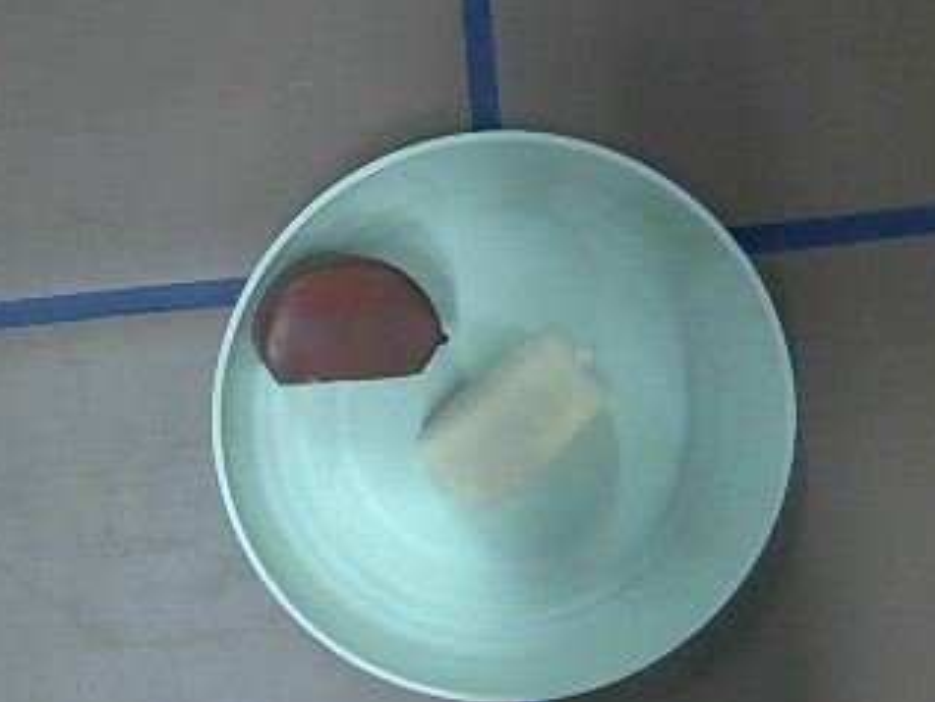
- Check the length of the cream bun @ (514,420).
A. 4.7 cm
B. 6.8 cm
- B
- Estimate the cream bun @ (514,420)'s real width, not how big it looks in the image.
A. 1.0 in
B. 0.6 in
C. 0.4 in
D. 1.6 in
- D
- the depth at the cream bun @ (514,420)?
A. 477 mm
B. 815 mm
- A
